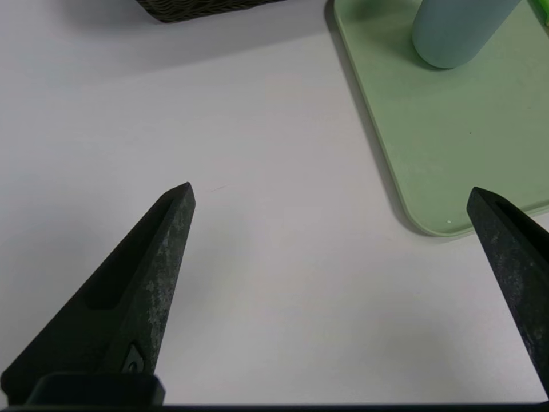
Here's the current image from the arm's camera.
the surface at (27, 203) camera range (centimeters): 32.2
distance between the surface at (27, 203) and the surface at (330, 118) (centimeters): 27.0
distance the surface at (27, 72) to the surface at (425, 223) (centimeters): 38.6
